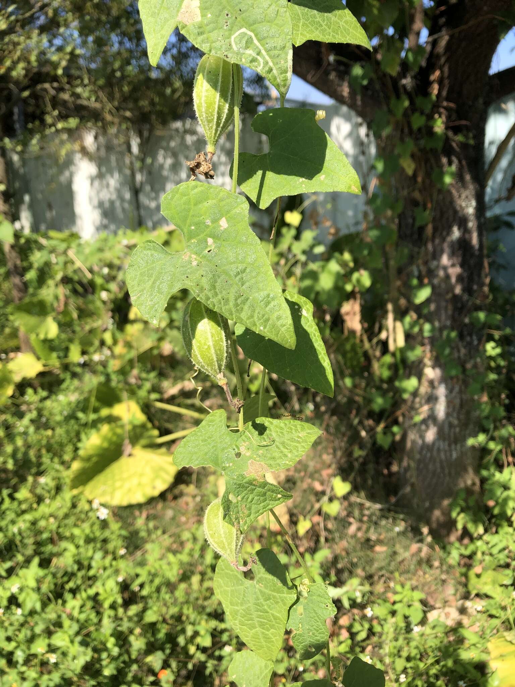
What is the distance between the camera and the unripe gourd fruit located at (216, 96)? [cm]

26.8 centimeters

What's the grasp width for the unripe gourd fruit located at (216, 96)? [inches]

0.9 inches

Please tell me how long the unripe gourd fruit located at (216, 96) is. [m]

0.046 meters

